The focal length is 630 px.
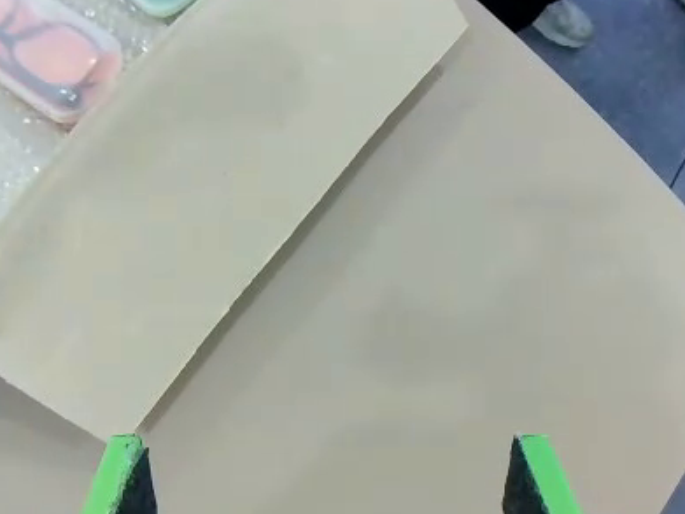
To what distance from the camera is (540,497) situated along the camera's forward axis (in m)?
0.113

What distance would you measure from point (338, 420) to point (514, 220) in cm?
17.9

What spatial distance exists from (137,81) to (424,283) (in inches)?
8.56

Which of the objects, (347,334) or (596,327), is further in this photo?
(596,327)

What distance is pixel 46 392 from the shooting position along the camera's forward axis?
11.64 inches

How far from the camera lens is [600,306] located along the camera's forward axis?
0.430 meters

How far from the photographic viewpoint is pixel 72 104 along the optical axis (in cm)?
36.4

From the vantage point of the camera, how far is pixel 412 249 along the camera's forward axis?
0.406 meters

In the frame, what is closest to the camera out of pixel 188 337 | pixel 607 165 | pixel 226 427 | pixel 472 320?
pixel 188 337

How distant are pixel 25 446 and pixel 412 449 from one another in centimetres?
24.6

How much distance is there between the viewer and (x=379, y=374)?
1.287ft

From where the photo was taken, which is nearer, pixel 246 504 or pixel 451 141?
pixel 246 504

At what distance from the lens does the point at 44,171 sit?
271mm

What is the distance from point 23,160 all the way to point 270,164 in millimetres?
158

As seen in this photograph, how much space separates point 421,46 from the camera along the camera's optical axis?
38.2 cm

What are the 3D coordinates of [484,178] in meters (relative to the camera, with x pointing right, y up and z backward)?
(0.096, 0.054, -0.422)

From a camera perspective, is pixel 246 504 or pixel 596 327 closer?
pixel 246 504

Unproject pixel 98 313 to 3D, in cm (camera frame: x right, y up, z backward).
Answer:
(-12.3, -2.7, -30.4)

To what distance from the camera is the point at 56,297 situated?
288mm

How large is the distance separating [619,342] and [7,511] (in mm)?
435

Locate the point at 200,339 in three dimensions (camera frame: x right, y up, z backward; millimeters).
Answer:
(-79, -45, -343)

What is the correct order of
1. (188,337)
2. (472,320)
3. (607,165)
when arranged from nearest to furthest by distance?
(188,337)
(472,320)
(607,165)

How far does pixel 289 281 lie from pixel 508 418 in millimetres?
172
